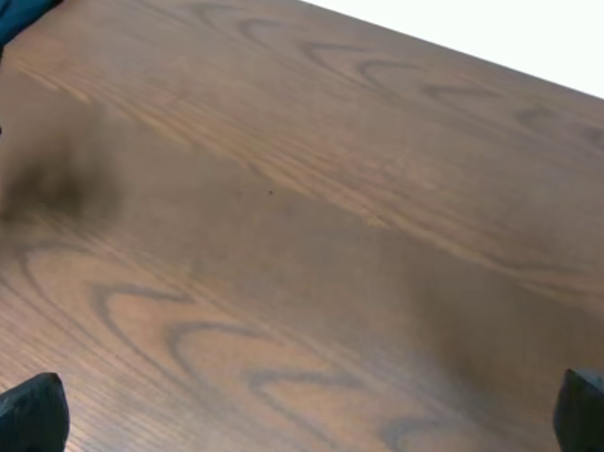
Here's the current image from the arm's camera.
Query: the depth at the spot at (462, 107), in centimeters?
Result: Estimated at 69.2 cm.
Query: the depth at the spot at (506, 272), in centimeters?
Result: Estimated at 55.4 cm.
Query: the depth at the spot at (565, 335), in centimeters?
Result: Estimated at 51.5 cm.
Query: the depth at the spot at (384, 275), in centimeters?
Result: Estimated at 55.0 cm.
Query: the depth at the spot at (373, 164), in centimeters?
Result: Estimated at 63.6 cm.
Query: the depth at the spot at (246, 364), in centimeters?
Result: Estimated at 49.6 cm.
